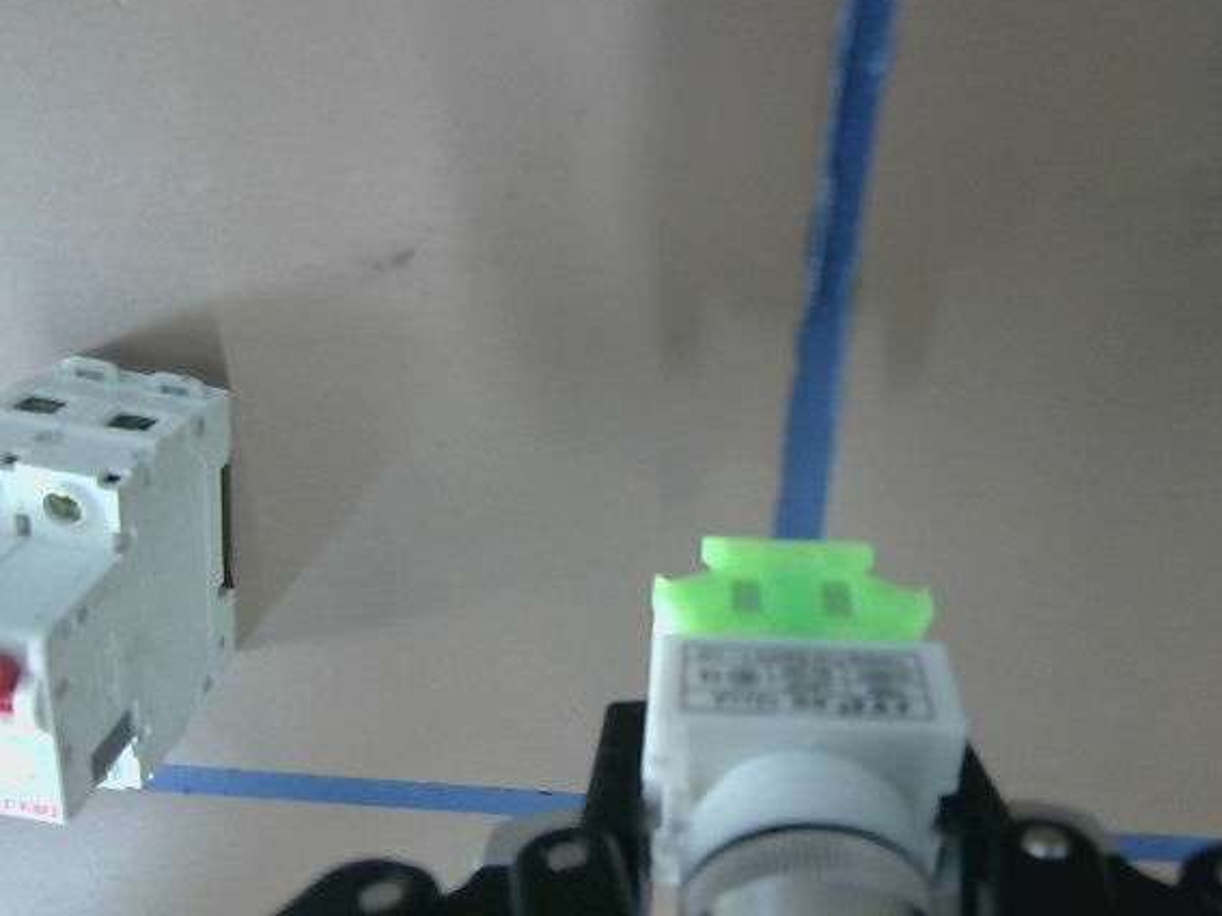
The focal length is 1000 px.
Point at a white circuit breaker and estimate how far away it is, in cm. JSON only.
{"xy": [95, 574], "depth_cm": 17.4}
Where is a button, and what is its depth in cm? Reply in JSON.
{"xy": [804, 712], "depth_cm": 12.1}
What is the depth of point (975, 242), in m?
0.190
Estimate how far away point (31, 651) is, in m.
0.160
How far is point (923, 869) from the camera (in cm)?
11.8
